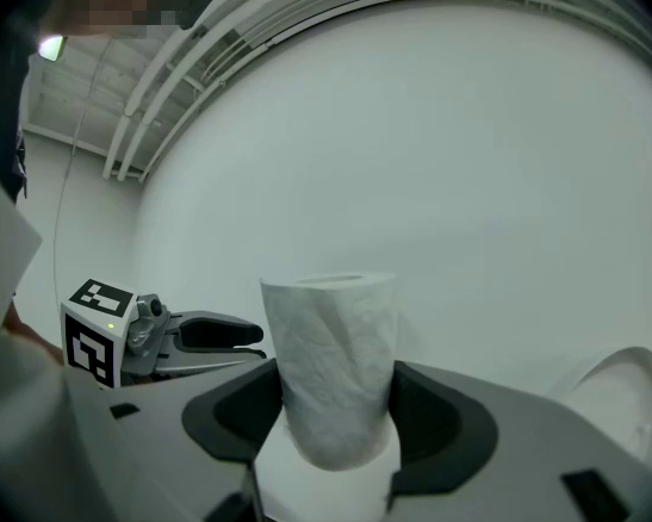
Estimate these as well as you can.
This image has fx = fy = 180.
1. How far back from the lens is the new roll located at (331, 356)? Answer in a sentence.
The new roll located at (331, 356) has a depth from the camera of 76 millimetres.
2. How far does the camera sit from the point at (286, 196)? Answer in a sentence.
The camera is separated from the point at (286, 196) by 435 millimetres.
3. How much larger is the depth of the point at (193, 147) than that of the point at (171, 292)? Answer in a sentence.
The point at (193, 147) is more remote from the camera than the point at (171, 292) by 159 millimetres.
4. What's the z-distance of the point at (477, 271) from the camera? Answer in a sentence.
The distance from the camera to the point at (477, 271) is 238 millimetres.
